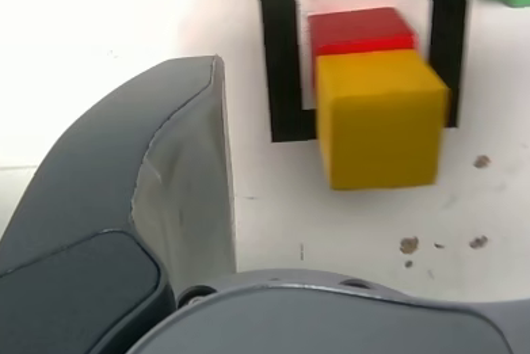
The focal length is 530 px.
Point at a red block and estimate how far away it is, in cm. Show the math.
Location: (373, 29)
Endpoints: (311, 43), (413, 33)
Size in the image = sqrt((413 - 311)^2 + (43 - 33)^2) = 102 px
Real size: about 4.1 cm
Distance from the camera = focal length * real size / size in the image = 530 * 4.1 / 102 = 21.3 cm
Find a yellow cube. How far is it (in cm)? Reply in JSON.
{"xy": [381, 99], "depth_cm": 18.4}
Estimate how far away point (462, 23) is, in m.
0.251
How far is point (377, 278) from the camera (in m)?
0.323
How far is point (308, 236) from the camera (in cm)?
31.1
